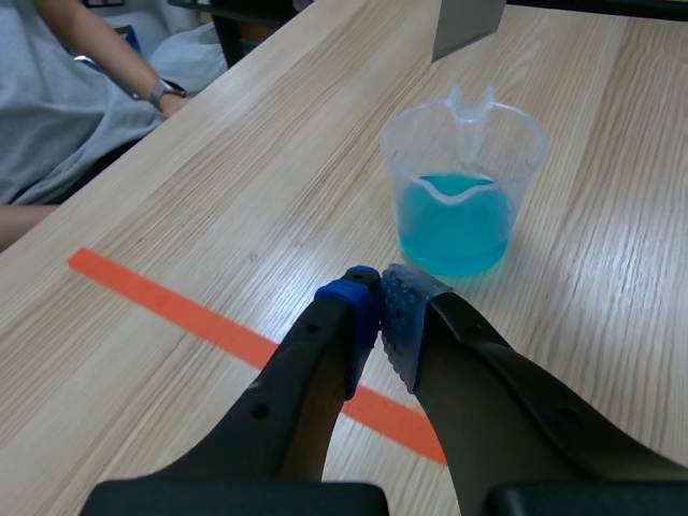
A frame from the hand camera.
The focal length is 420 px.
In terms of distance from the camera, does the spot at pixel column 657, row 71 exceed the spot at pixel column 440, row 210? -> yes
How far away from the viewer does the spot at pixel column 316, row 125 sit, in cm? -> approx. 41.4 centimetres
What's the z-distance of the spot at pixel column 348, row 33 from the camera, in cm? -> approx. 52.7 centimetres
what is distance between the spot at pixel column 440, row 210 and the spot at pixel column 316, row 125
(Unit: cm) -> approx. 22.6 centimetres
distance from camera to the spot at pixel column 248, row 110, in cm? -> approx. 44.3 centimetres
